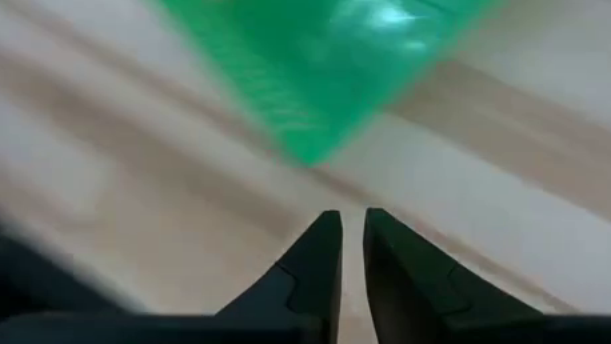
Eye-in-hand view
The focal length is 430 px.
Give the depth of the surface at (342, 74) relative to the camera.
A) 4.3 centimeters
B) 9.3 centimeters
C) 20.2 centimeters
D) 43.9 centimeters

C

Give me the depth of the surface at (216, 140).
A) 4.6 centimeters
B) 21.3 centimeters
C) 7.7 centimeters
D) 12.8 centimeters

B

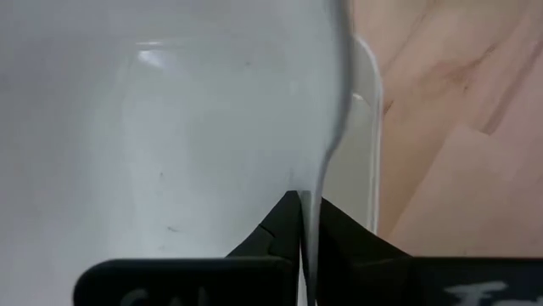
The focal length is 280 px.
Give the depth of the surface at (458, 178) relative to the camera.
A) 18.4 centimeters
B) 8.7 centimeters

A

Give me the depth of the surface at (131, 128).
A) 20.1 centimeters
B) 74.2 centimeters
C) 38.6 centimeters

A

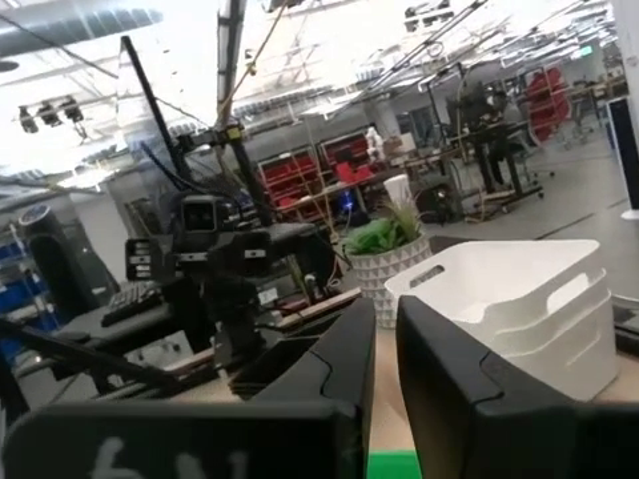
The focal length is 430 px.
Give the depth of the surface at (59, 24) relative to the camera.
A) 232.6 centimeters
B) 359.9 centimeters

B

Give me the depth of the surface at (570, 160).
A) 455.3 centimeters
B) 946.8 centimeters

A

